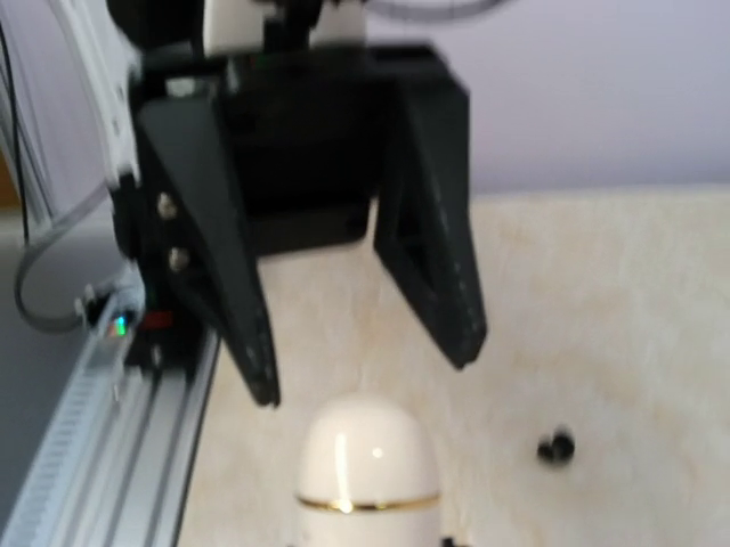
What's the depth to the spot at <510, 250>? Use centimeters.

That's 61.1cm.

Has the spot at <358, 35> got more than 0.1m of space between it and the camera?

Yes

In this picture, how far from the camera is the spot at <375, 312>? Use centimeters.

I'd say 54.2cm.

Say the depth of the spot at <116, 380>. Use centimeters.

I'd say 48.5cm.

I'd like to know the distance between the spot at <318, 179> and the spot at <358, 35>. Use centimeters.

~4.8cm

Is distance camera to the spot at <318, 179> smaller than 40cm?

Yes

